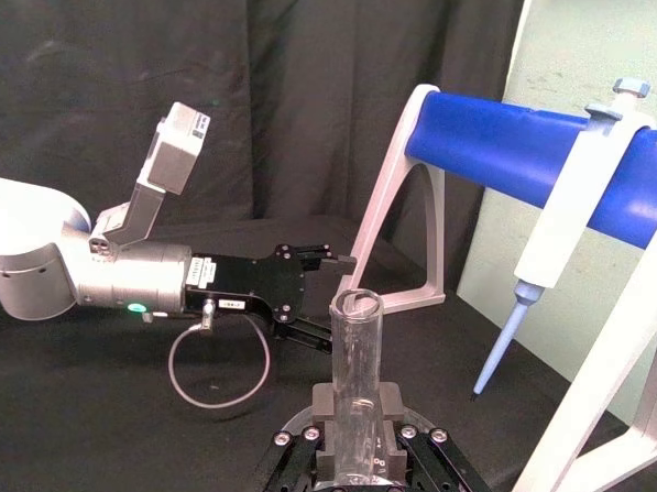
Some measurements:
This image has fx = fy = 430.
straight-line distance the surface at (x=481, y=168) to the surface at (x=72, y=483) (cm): 40.8
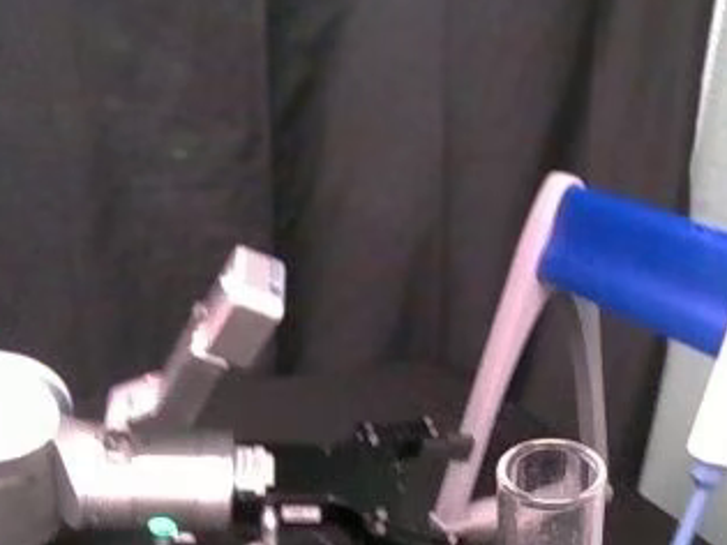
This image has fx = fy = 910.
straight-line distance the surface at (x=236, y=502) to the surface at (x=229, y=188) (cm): 45.2
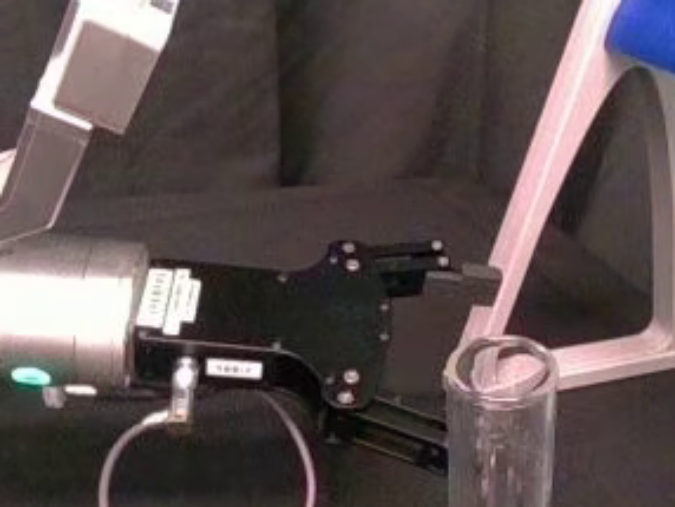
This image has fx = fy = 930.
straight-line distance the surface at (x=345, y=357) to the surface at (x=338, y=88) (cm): 48.9
